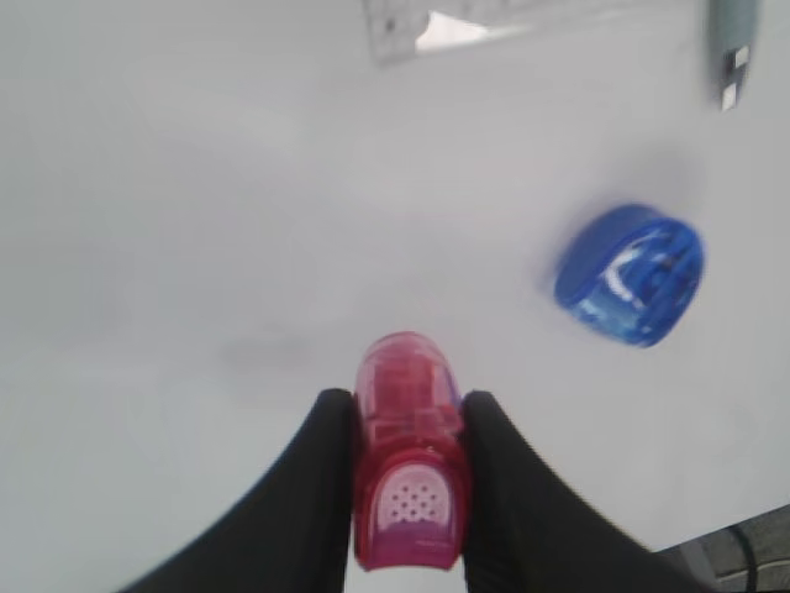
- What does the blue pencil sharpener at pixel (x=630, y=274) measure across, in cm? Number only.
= 3.9
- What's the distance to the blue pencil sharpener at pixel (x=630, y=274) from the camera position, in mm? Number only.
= 179
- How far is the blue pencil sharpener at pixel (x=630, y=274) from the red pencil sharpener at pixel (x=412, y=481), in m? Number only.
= 0.114
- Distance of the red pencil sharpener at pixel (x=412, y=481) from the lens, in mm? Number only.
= 92
